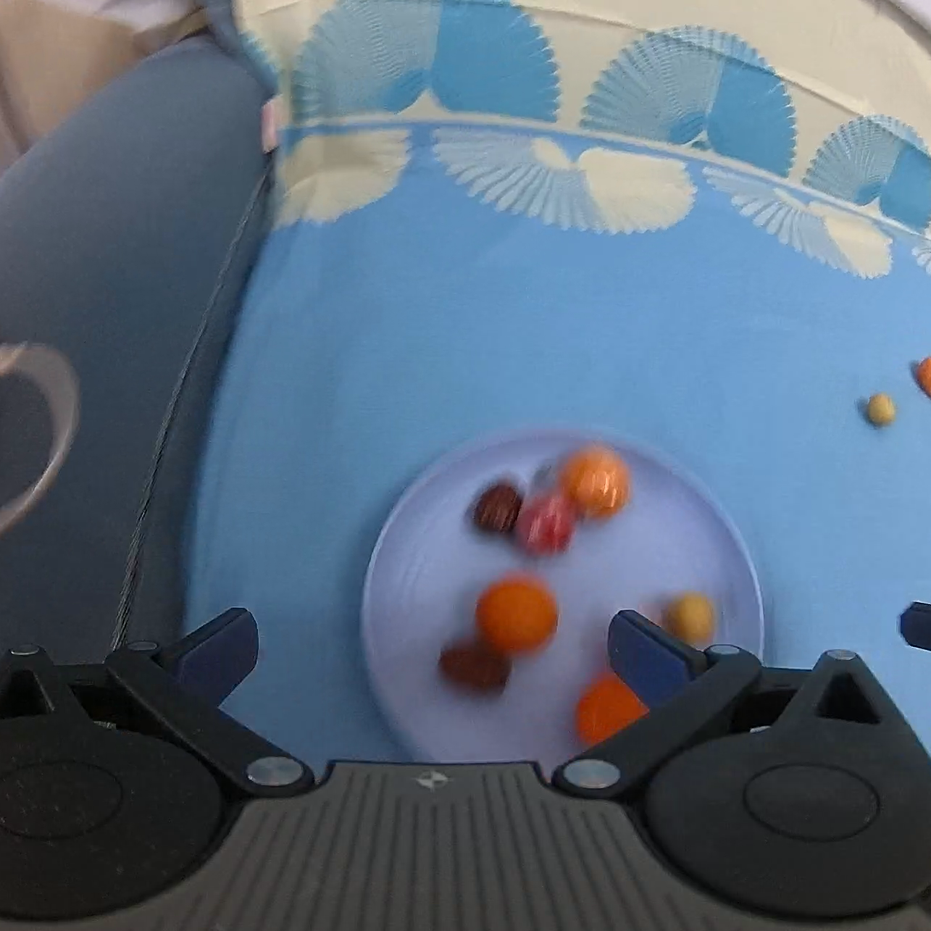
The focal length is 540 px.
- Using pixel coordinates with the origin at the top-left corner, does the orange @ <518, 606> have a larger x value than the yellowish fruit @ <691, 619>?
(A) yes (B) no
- B
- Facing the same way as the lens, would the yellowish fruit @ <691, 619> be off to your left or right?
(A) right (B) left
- A
